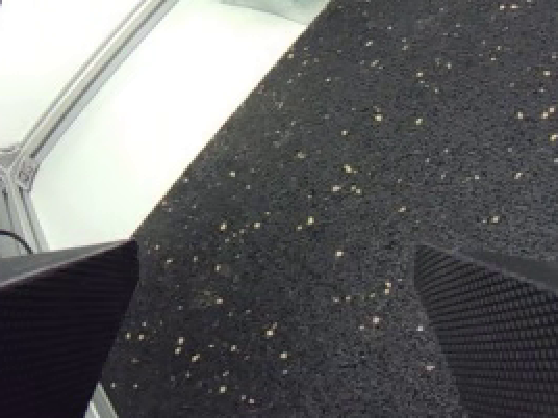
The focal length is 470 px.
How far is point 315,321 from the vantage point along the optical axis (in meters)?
0.32

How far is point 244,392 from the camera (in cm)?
32.7

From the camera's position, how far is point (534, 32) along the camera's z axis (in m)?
0.32

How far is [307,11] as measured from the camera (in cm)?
48.5

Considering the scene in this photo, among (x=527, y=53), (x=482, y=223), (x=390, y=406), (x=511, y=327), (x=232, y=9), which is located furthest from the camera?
(x=232, y=9)

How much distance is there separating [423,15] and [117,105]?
455mm

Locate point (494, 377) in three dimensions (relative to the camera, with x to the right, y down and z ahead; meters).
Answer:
(0.043, 0.036, 0.086)

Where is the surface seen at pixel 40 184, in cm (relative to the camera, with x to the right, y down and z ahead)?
(-37.3, -2.8, 67.8)

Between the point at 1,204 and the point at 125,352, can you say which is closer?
the point at 125,352

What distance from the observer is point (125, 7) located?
71.5cm

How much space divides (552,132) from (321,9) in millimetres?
302

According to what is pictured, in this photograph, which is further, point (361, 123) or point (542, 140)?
point (361, 123)

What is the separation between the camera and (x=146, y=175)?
0.53 meters

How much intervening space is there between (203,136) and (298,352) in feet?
0.90

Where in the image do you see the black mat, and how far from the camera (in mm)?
(531, 73), 311 mm

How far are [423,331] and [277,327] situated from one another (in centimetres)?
10.7

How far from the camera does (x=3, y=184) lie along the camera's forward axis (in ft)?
2.18

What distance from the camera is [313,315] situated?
328mm
